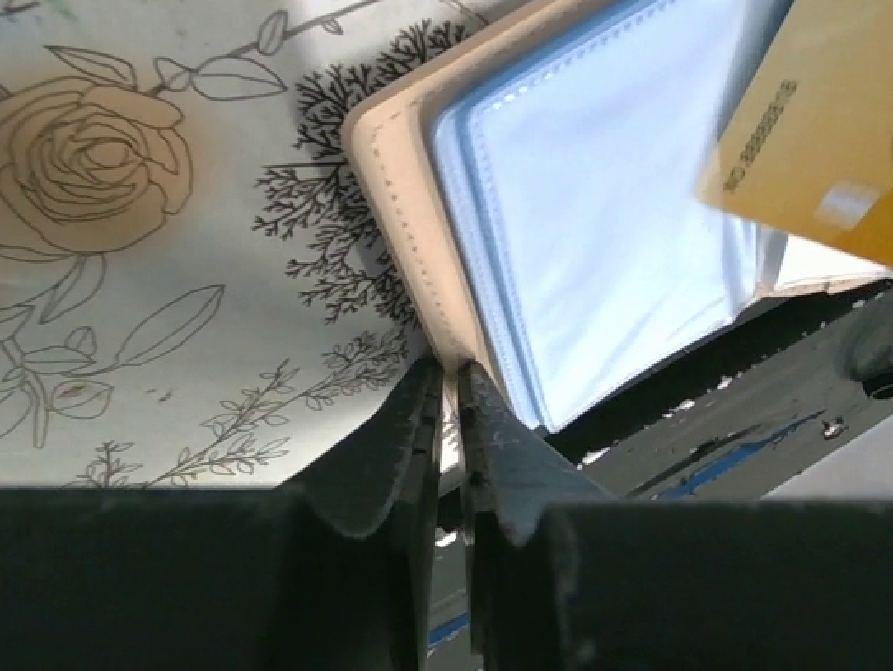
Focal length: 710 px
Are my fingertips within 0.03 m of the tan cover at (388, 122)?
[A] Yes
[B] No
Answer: [B]
